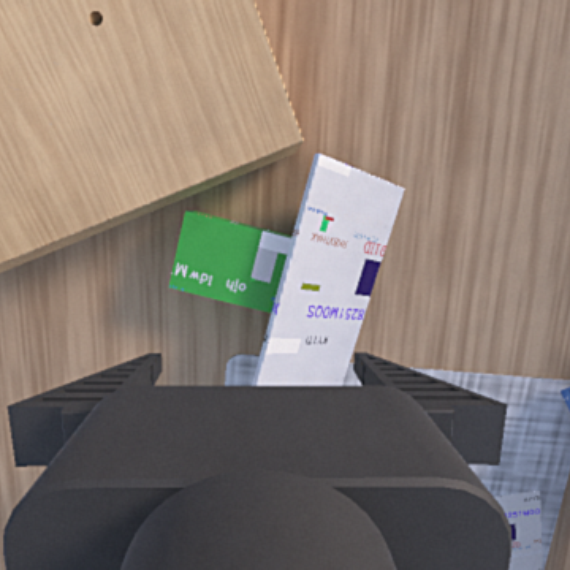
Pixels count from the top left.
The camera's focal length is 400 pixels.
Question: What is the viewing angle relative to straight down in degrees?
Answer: 12 degrees.

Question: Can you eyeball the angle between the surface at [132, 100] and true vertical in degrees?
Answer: 90 degrees.

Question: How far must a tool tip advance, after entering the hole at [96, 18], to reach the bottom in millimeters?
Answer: 8 millimetres.

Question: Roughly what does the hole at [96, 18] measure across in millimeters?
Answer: 6 millimetres.

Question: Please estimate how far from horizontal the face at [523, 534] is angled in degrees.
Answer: 0 degrees.

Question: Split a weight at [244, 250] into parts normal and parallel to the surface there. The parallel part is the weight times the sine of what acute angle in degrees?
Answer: 0 degrees.

